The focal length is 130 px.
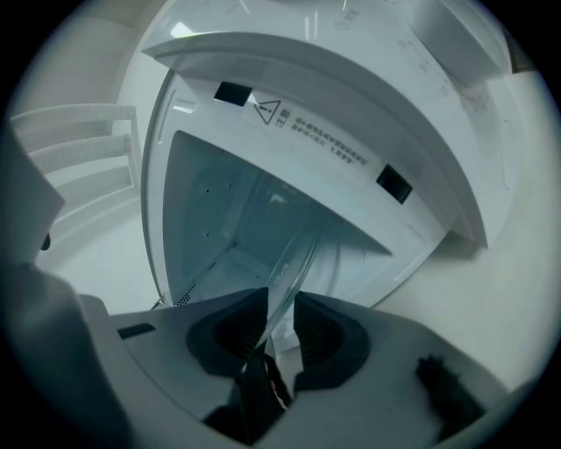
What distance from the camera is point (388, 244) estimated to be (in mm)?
73

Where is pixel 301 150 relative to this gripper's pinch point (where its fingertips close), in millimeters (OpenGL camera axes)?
(17, 90, 46)

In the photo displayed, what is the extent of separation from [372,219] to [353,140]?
0.04 meters

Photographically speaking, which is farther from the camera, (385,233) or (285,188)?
(285,188)

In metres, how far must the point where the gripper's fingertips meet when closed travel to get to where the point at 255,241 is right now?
0.31

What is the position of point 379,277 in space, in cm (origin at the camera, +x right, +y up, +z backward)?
(7.8, -4.2, -8.7)

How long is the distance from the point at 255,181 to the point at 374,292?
0.31 m

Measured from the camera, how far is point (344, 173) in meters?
0.06

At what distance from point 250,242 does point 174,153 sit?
352 mm

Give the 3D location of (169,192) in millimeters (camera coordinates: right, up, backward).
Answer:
(-94, 27, -90)

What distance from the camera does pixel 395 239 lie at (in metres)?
0.07

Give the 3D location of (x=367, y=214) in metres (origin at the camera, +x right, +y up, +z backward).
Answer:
(0.049, 0.006, -0.068)

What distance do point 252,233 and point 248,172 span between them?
0.615ft

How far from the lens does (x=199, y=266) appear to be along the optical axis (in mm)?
265

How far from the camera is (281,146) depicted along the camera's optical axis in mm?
62

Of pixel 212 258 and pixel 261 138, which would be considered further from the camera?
pixel 212 258

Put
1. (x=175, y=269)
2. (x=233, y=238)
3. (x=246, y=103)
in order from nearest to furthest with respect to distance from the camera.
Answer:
1. (x=246, y=103)
2. (x=175, y=269)
3. (x=233, y=238)

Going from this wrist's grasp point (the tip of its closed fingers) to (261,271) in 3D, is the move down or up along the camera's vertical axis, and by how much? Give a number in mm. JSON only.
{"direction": "down", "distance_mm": 91}

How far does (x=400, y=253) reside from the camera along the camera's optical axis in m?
0.07

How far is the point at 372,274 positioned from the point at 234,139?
0.437 ft

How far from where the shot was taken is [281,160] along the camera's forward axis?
0.213 ft

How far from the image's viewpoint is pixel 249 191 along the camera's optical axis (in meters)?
0.32

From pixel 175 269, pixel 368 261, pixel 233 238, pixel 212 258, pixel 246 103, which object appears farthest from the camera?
pixel 233 238

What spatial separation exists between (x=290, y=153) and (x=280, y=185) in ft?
0.87

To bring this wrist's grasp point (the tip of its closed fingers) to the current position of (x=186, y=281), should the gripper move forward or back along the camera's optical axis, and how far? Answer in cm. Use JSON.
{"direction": "forward", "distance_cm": 10.4}

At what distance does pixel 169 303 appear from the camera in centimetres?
17.2

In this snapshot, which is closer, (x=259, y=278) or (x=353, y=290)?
(x=353, y=290)
